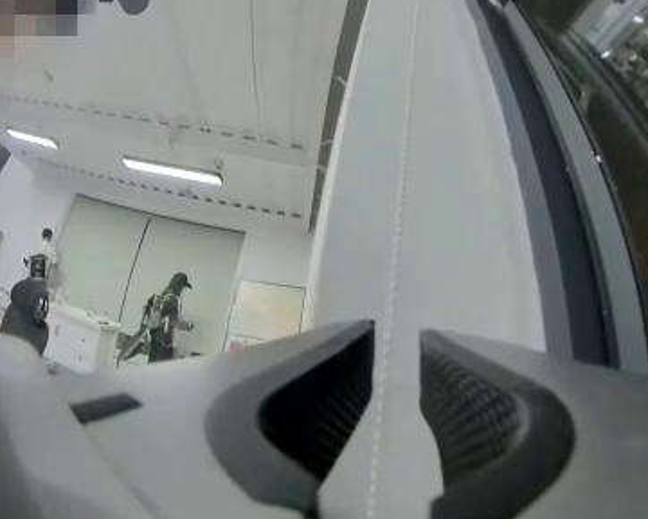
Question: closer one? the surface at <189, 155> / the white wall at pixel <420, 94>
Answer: The white wall at pixel <420, 94>

